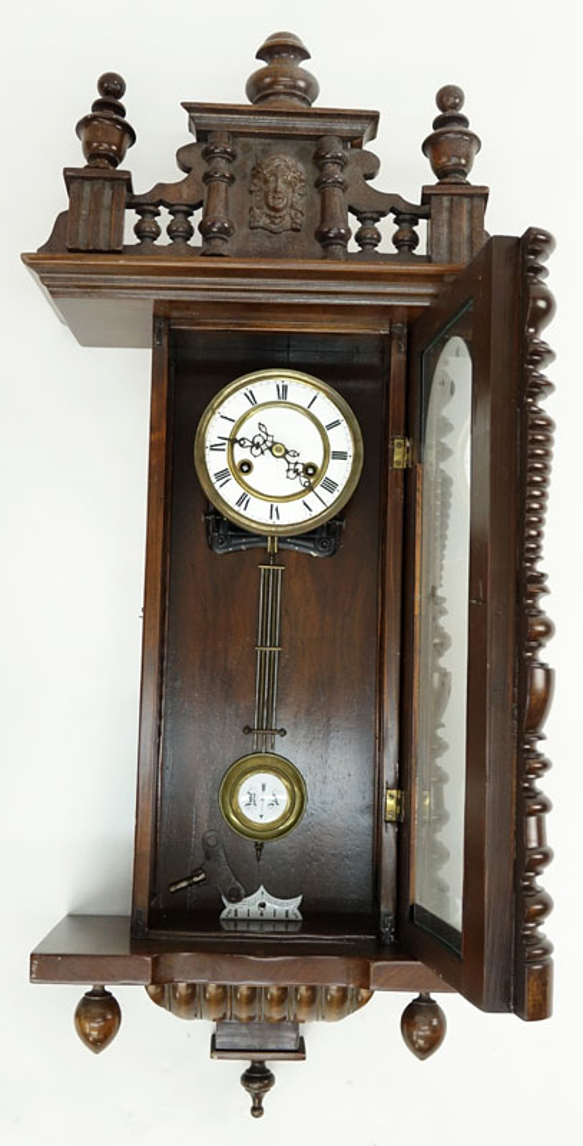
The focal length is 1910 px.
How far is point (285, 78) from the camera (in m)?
1.834
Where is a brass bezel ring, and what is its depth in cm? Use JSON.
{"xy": [252, 520], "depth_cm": 187.7}
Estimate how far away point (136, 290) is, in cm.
179.0
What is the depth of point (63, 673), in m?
1.983
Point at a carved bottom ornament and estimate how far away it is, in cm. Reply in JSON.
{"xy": [258, 1003], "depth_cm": 177.1}
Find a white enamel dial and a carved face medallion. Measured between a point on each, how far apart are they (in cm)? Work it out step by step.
White enamel dial: pixel (278, 451), depth ≈ 187.1 cm
Carved face medallion: pixel (277, 194), depth ≈ 178.9 cm
Gap across the image ≈ 23.6 cm
Depth gap = 187.1 - 178.9 = 8.2 cm
Total distance = √(gap across the image² + depth gap²) = √(23.6² + 8.2²) = 25.0 cm
